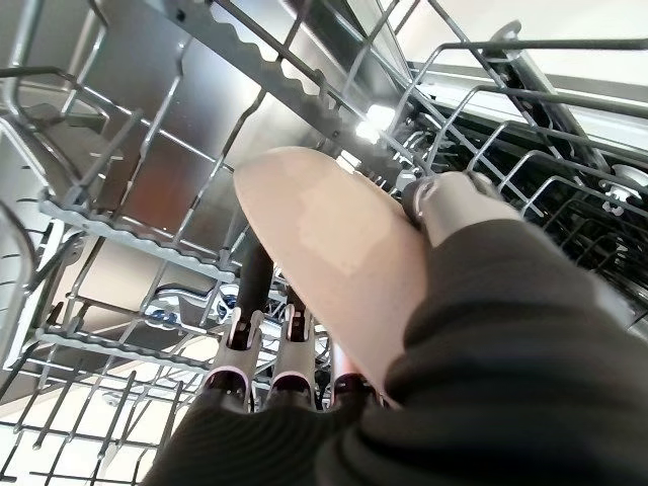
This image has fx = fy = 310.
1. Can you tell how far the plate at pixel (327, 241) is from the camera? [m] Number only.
0.084
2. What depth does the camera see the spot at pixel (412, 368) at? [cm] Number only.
5.5
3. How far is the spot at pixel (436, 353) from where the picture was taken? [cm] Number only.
5.3
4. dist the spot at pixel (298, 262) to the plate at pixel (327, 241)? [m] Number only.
0.010
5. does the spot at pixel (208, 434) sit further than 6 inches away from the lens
No.
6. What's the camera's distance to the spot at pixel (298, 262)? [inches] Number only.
3.3
